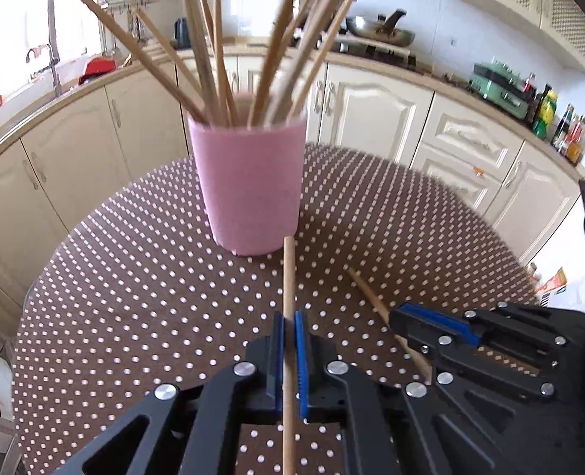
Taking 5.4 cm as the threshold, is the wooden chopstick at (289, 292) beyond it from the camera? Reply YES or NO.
YES
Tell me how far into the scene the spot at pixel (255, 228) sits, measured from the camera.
I'd estimate 18.9 cm.
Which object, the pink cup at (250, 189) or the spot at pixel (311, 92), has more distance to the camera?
It would be the spot at pixel (311, 92).
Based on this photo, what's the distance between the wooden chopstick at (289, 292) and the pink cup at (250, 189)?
My estimate is 7.1 cm.
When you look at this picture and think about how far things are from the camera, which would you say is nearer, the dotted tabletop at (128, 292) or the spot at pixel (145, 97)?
Should be the dotted tabletop at (128, 292).
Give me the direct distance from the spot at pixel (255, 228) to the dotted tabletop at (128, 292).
Around 12.0 cm, point to point.
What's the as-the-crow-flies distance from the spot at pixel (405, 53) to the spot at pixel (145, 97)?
approx 117.5 cm
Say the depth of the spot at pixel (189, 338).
That's 15.7 cm.
